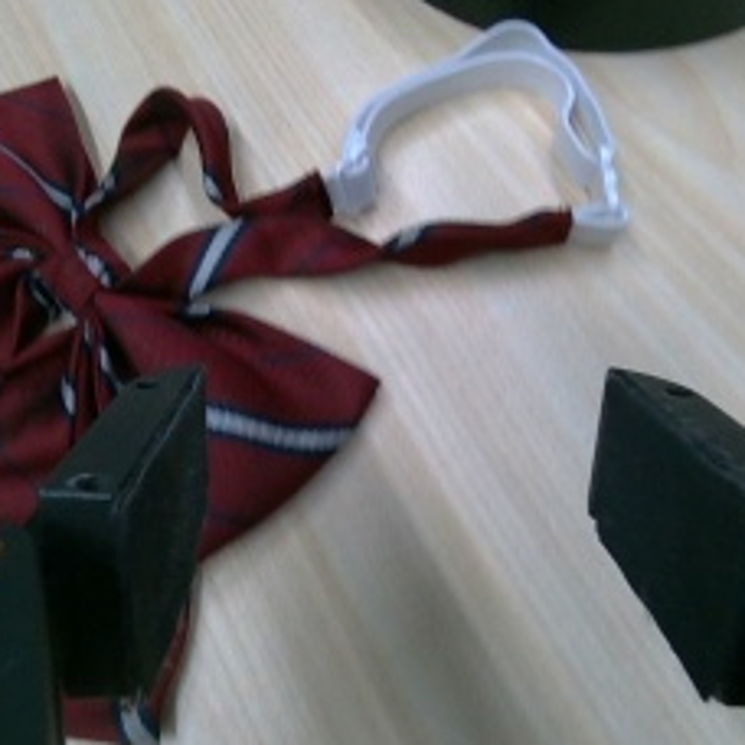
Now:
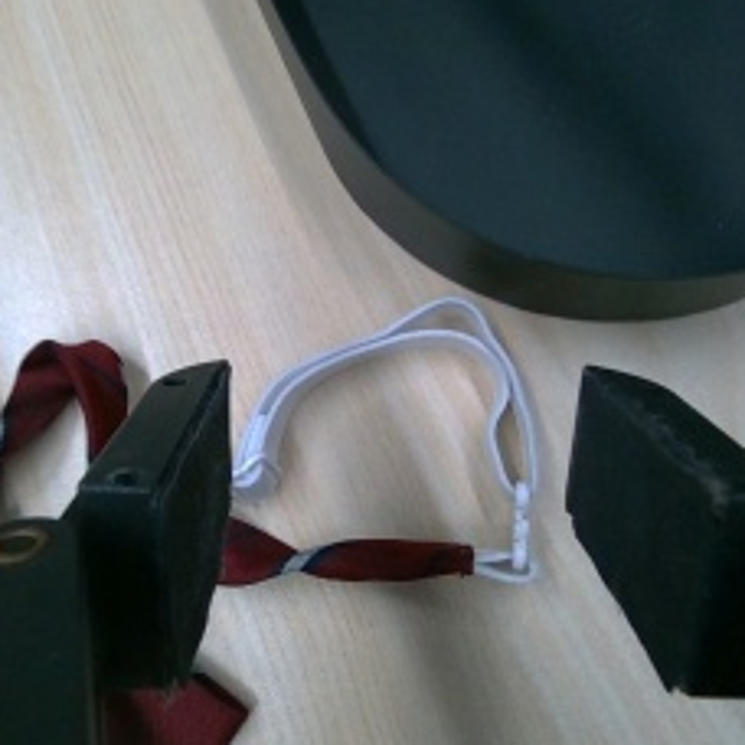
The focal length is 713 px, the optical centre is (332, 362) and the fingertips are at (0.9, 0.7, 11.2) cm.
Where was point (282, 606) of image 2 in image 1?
[392, 294]
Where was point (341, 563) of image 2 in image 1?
[442, 249]
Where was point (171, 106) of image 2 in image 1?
out of view
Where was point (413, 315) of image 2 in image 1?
[477, 44]
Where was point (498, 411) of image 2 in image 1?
[567, 107]
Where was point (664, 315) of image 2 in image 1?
[687, 39]
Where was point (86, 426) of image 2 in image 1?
[195, 163]
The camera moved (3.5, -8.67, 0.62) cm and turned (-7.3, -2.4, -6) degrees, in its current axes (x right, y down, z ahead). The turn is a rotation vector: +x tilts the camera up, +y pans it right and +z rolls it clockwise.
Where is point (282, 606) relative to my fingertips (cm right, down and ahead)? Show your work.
In image 1: (392, 294)
Lens distortion: small
Corrected for the turn = (392, 294) rotated by (7.3, 2.4, 6) degrees = (435, 209)
Shift in y = 209 - 606 = -397 px
Pixels from centre = 209 - 362 = -153 px
Depth = (focal length · move down - pixels from centre · move ahead) / shift = (713 · (-8.67) - (-153) · 0.62) / (-397) = (-6181.71 - (-94.86)) / (-397) = -6086.85 / (-397) = 15.3 cm
Right of the camera = (x - centre x) · depth / focal length = (282 - 332) · 15.3 / 713 = -1.1 cm
Down from the camera = (y - centre y) · depth / focal length = (606 - 362) · 15.3 / 713 = 5.2 cm
Offset = (right, down, depth) - fingertips = (-1.1, 5.2, 15.3) - (0.9, 0.7, 11.2) = (-2.0, 4.5, 4.1) cm
Is that point where the fingertips would close? no
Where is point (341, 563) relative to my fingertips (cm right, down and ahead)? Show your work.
In image 1: (442, 249)
Lens distortion: small
Corrected for the turn = (442, 249) rotated by (7.3, 2.4, 6) degrees = (493, 167)
Shift in y = 167 - 563 = -396 px
Pixels from centre = 167 - 362 = -195 px
Depth = (focal length · move down - pixels from centre · move ahead) / shift = (713 · (-8.67) - (-195) · 0.62) / (-396) = (-6181.71 - (-120.9)) / (-396) = -6060.81 / (-396) = 15.3 cm
Right of the camera = (x - centre x) · depth / focal length = (341 - 332) · 15.3 / 713 = 0.2 cm
Down from the camera = (y - centre y) · depth / focal length = (563 - 362) · 15.3 / 713 = 4.3 cm
Offset = (right, down, depth) - fingertips = (0.2, 4.3, 15.3) - (0.9, 0.7, 11.2) = (-0.7, 3.6, 4.1) cm
Is that point where the fingertips would close? no
